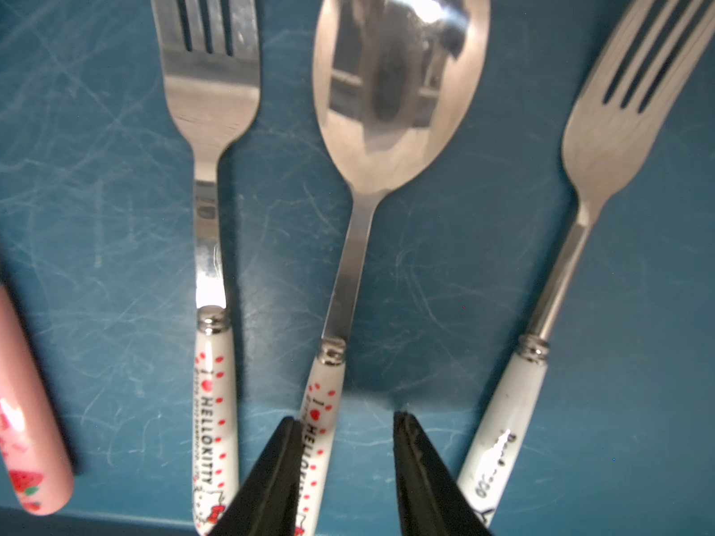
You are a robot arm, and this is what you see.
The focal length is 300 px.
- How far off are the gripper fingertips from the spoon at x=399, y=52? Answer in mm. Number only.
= 102
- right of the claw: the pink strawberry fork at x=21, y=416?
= No
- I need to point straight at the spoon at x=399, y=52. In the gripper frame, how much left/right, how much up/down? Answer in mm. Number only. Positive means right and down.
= [11, -98]
